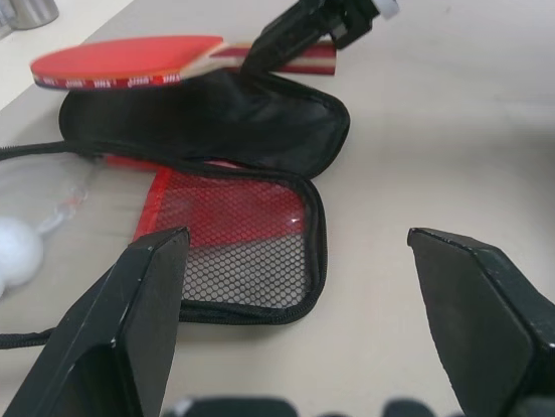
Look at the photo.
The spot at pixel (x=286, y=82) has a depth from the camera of 33.5 centimeters.
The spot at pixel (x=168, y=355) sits 7.9 centimeters from the camera.
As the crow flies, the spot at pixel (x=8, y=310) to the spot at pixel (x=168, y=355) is 20.0 centimeters.
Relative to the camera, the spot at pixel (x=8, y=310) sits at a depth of 22.4 centimeters.
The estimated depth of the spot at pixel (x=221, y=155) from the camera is 29.5 centimeters.
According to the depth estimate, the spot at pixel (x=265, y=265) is 22.8 centimeters from the camera.
